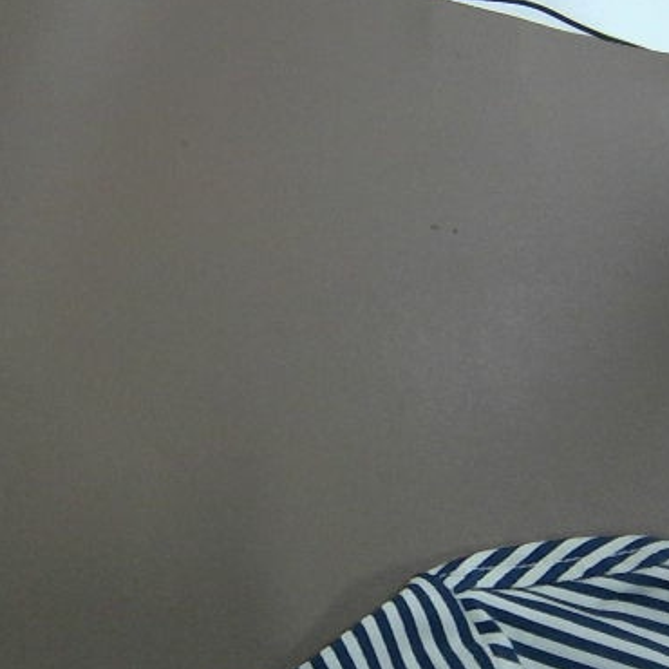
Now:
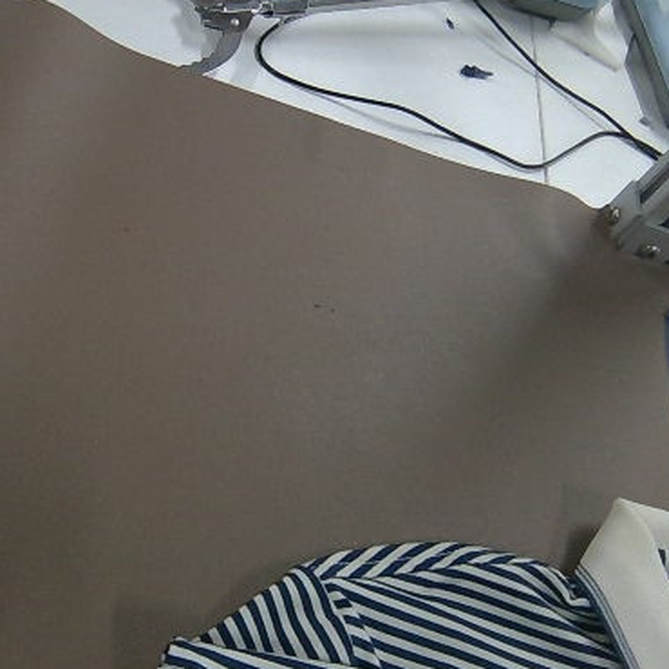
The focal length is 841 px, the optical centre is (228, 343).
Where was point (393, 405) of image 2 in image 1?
[543, 353]
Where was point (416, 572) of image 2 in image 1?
[588, 578]
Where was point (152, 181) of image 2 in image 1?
[216, 83]
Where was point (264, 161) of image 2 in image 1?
[359, 53]
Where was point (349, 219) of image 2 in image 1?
[472, 118]
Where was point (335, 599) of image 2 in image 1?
[476, 620]
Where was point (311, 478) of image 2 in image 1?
[436, 452]
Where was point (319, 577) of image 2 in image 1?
[452, 590]
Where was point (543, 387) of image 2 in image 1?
out of view
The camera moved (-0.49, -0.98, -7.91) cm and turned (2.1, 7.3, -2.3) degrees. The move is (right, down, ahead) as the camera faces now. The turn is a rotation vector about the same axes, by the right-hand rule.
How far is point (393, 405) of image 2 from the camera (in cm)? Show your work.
In image 1: (543, 353)
Lens distortion: small
Without the rotation = (543, 353) rotated by (-2.1, -7.3, 2.3) degrees = (425, 393)
Disparity in x = 425 - 393 = 32 px
Pixels from centre = 425 - 228 = 197 px
Depth = (focal length * move right - pixels from centre * move ahead) / disparity = (841 * (-0.49) - 197 * (-7.91)) / 32 = (-412.09 - (-1558.27)) / 32 = 1146.18 / 32 = 35.8 cm
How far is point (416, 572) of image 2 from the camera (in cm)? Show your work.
In image 1: (588, 578)
Lens distortion: small
Without the rotation = (588, 578) rotated by (-2.1, -7.3, 2.3) degrees = (461, 612)
Disparity in x = 461 - 416 = 45 px
Pixels from centre = 461 - 228 = 233 px
Depth = (focal length * move right - pixels from centre * move ahead) / disparity = (841 * (-0.49) - 233 * (-7.91)) / 45 = (-412.09 - (-1843.03)) / 45 = 1430.94 / 45 = 31.8 cm
